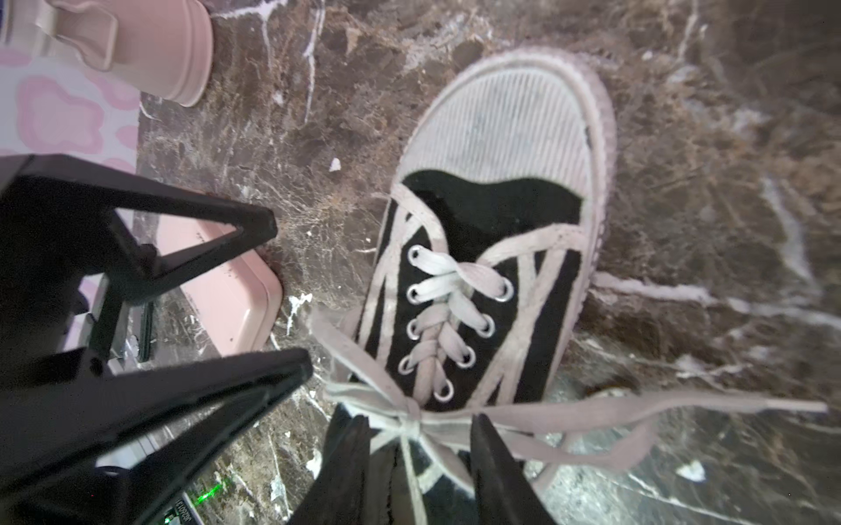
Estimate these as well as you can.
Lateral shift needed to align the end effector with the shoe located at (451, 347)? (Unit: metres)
0.013 m to the right
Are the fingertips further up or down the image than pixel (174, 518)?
up
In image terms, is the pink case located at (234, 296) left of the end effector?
yes
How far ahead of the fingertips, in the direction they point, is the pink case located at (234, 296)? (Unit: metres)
approx. 0.128 m
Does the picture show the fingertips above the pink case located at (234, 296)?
no
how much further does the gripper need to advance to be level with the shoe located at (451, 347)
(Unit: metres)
approx. 0.027 m
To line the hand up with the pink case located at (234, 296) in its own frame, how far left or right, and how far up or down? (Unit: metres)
0.138 m to the left, 0.033 m down
